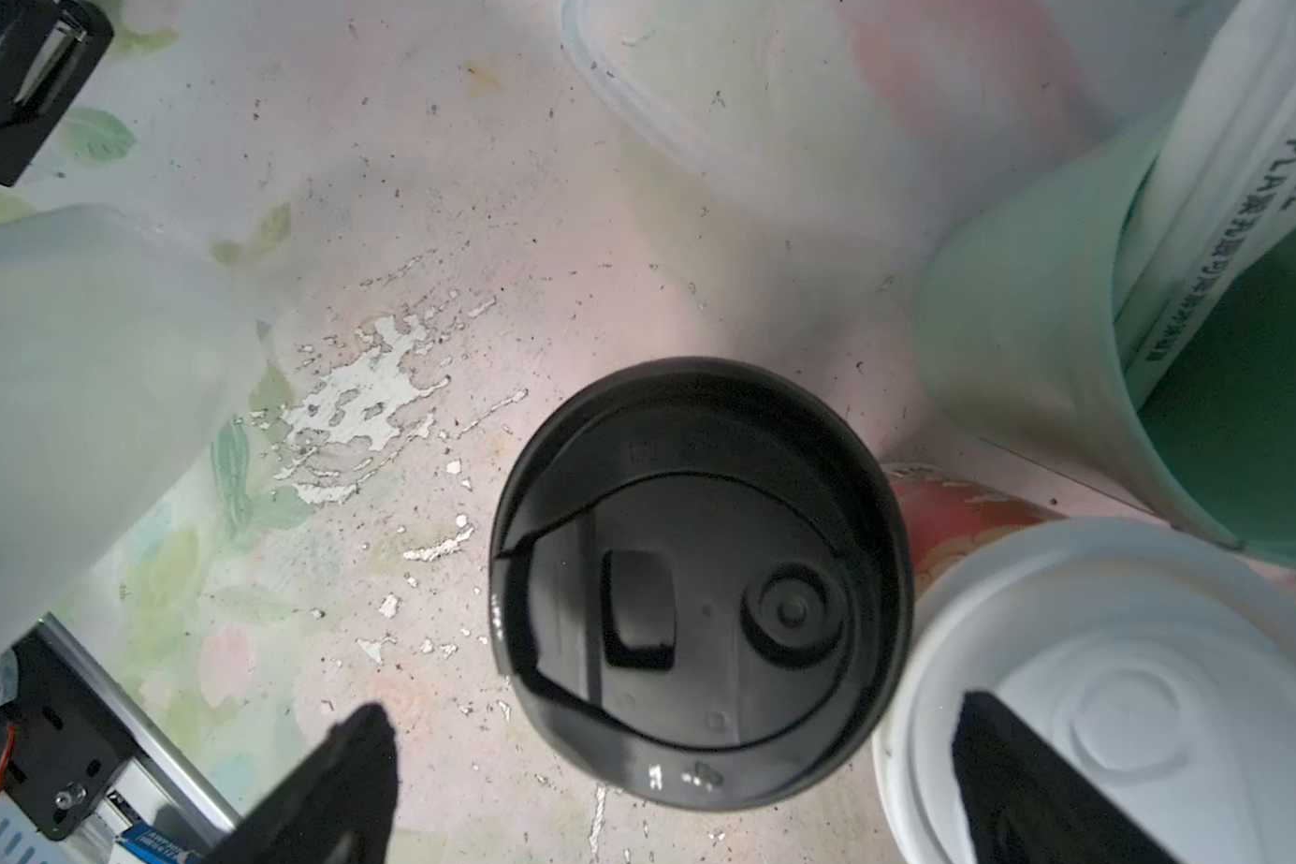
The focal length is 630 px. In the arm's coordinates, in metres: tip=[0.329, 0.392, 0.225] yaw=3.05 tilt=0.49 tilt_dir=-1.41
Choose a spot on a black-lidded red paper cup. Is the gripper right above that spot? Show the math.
Black-lidded red paper cup: at (698, 579)
Spot straight below the gripper: (679, 655)
Error right in the picture ≈ 0.004 m
Error up in the picture ≈ 0.013 m
Picture right, in the arm's axes = (cos(yaw), sin(yaw)) = (cos(3.05), sin(3.05)) = (-0.996, 0.091)
Picture up, in the arm's axes = (-sin(yaw), cos(yaw)) = (-0.091, -0.996)
Move = error right × picture right + error up × picture up = 0.004 × (-0.996, 0.091) + 0.013 × (-0.091, -0.996) = (-0.005, -0.013) m
Goal = tip + move = (0.329, 0.392) + (-0.005, -0.013) = (0.324, 0.379) m
Length of the move = √((-0.005)² + (-0.013)²) = 0.014 m
Lined up (within 0.02 m)? 0.014 < 0.02, so yes
